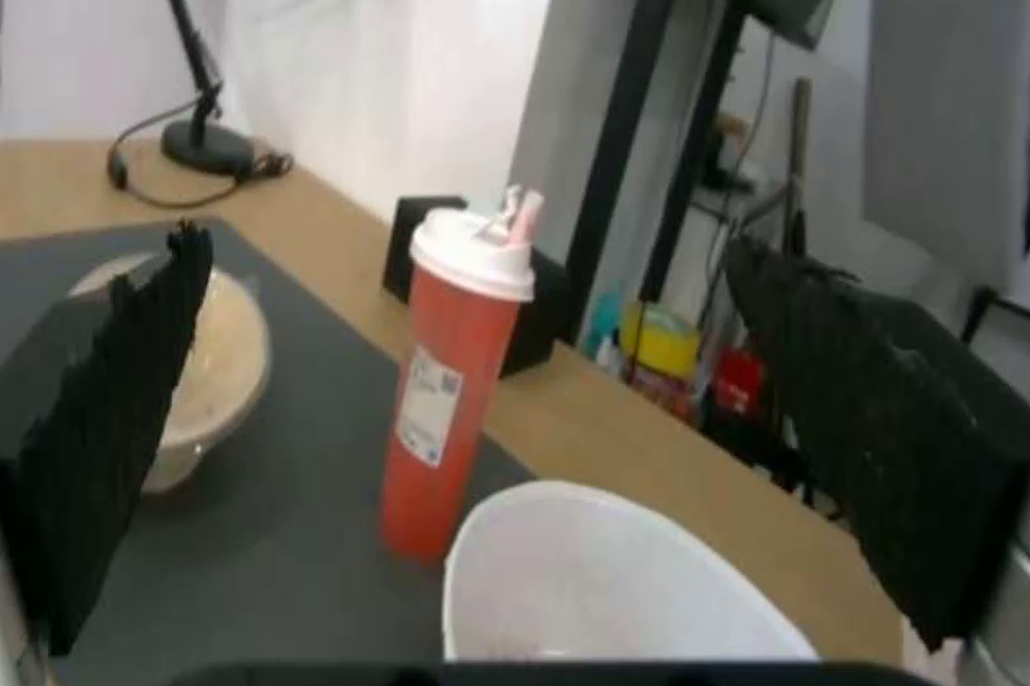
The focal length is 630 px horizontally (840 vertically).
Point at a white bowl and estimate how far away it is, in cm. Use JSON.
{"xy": [564, 570], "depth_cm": 41.6}
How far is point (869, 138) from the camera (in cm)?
175.9
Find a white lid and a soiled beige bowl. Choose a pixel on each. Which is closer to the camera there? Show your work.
White lid: at (465, 247), depth ≈ 41.3 cm
Soiled beige bowl: at (233, 337), depth ≈ 53.3 cm
Compare the depths: 41.3 < 53.3
Closer to the camera: white lid
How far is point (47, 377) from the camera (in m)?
0.078
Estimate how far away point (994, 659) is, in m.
0.074
